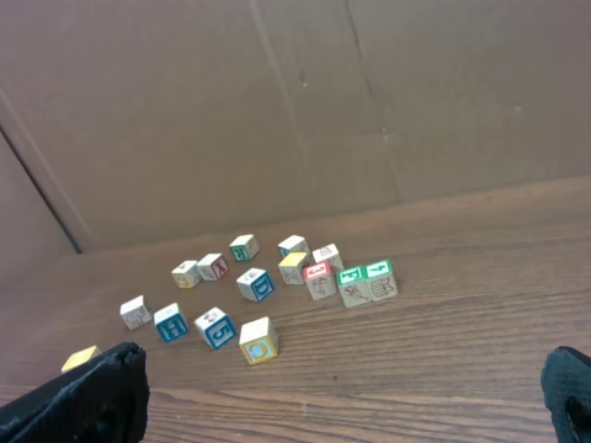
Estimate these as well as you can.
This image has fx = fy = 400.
If the pale cube at pixel (318, 275) tows the blue-edged cube at pixel (214, 326) behind it, which way is the pair heading in the image, left or right?
A: right
B: left
A
Swiping the blue-edged cube at pixel (214, 326) toward the gripper: left or right, from the camera's view?
A: left
B: right
B
